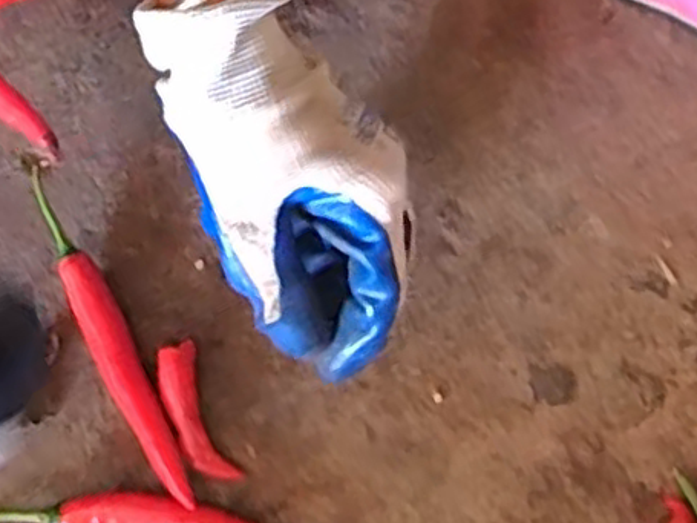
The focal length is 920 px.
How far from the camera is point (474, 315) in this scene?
41.8 cm

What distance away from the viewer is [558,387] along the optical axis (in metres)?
0.411

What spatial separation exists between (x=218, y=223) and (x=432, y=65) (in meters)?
0.170

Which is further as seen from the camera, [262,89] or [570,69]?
[570,69]

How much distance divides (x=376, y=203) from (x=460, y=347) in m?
0.114

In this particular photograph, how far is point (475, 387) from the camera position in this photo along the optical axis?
41.0 centimetres

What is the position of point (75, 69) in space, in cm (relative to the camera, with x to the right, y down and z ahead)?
(-13.2, -9.2, 43.4)

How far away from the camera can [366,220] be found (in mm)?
326

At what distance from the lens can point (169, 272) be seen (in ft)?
1.365

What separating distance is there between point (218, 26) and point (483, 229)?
0.570 ft

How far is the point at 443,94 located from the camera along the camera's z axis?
44.0 centimetres

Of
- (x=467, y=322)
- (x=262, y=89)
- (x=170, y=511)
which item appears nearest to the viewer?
(x=262, y=89)

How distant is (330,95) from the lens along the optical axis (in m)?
0.332

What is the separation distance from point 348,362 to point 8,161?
194mm

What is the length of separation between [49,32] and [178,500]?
0.231 meters

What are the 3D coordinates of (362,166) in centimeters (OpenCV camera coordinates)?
(0.5, -3.3, 32.1)

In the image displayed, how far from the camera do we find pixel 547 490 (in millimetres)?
401

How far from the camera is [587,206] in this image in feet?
1.413

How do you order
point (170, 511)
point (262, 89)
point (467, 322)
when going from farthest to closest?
point (467, 322)
point (170, 511)
point (262, 89)

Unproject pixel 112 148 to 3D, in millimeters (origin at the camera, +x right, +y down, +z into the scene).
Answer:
(-112, -54, 428)

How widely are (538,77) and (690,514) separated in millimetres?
206

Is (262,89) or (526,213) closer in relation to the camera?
(262,89)
